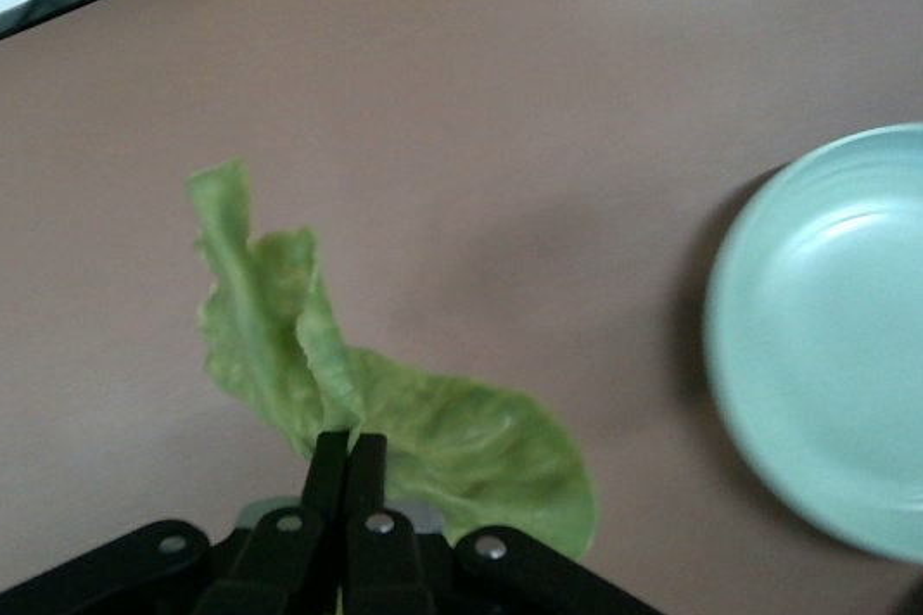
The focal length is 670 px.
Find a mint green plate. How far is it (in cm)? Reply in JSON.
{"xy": [823, 299], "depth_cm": 32.3}
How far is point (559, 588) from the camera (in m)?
0.10
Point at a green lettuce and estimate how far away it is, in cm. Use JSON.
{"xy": [477, 451], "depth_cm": 16.4}
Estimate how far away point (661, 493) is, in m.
0.33
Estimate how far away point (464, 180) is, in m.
0.35
